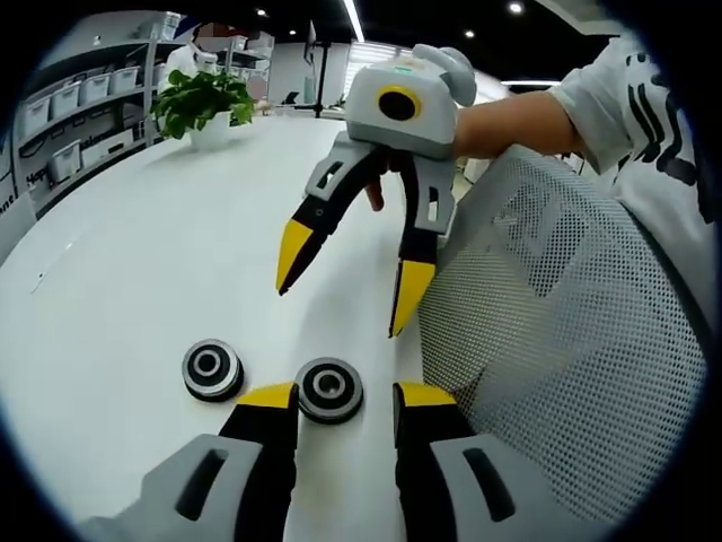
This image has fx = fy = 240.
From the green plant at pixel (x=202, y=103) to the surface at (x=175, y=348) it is 28.3 inches.
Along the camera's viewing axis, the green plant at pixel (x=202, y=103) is 18.0 inches out.
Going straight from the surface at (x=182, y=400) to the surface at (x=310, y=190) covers 6.9 inches.
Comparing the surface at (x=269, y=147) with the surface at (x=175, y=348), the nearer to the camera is the surface at (x=175, y=348).
